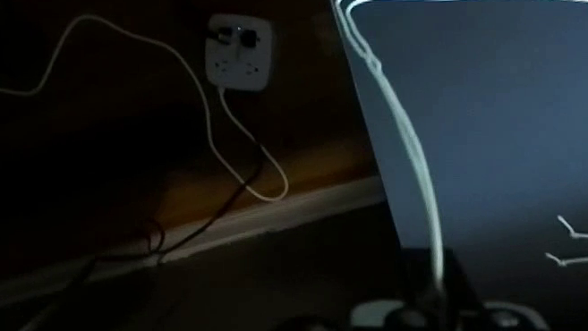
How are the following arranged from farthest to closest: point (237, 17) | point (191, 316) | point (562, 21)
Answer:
point (237, 17)
point (191, 316)
point (562, 21)

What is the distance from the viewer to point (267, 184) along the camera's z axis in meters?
1.099

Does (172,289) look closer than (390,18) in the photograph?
No

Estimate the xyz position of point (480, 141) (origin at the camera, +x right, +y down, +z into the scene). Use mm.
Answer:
(107, -13, 380)

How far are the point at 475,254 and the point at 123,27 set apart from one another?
2.697 ft

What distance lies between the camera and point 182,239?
110.2 centimetres

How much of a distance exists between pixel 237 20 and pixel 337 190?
304 millimetres

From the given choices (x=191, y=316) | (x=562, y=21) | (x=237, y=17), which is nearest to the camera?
(x=562, y=21)

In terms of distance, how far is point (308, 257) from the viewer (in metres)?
0.848

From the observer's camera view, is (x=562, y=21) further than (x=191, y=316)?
No

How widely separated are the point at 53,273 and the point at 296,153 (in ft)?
1.680

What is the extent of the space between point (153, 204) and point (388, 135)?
820 millimetres

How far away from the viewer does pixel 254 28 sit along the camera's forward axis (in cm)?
100.5

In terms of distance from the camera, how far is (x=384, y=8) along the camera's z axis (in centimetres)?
36.7

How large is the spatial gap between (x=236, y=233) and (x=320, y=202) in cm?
14.4

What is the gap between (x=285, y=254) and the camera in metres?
0.884

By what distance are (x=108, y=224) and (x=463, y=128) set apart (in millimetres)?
905

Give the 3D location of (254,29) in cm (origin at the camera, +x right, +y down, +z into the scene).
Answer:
(-5.9, -20.1, 100.5)

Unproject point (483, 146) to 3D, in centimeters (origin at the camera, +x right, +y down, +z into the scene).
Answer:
(10.9, -1.1, 38.0)

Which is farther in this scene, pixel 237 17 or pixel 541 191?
pixel 237 17

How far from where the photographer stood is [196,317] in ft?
2.553

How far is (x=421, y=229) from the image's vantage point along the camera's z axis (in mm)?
396

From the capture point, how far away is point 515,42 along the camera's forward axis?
1.190ft
